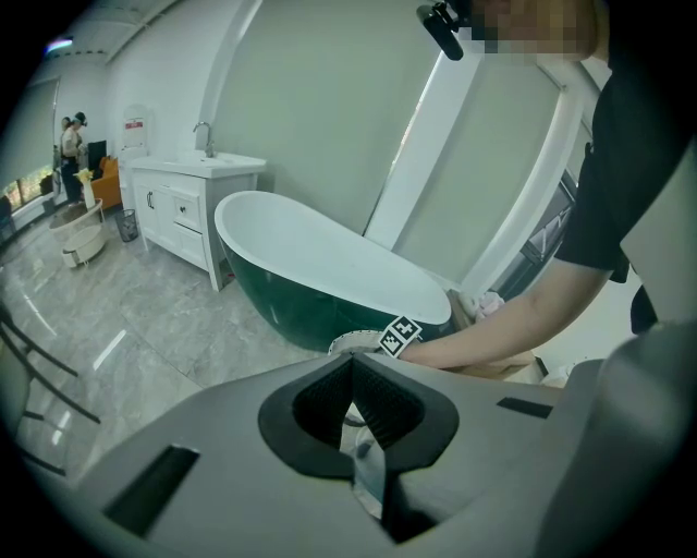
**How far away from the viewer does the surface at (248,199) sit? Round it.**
Depth: 76 centimetres.

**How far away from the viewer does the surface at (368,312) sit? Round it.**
Depth: 63 centimetres.

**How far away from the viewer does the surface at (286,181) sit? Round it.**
Depth: 116 centimetres.

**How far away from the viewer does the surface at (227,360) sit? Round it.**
Depth: 72 centimetres.

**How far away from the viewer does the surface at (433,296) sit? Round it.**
Depth: 104 centimetres.

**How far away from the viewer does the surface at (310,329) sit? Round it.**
Depth: 72 centimetres.

